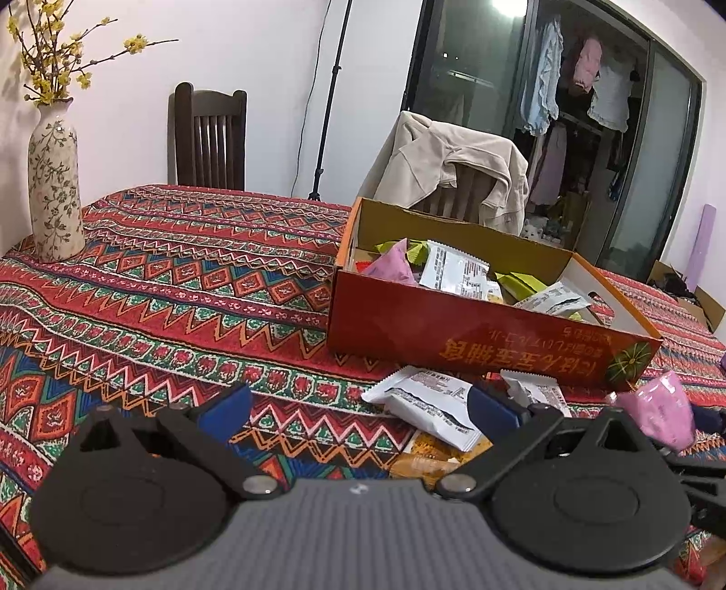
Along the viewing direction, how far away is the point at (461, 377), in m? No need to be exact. 0.26 m.
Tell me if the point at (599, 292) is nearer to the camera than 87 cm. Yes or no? Yes.
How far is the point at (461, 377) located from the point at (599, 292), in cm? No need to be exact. 25 cm.
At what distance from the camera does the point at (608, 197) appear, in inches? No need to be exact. 110 in.
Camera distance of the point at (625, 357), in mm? 243 mm.
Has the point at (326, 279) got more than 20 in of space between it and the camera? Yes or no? No.
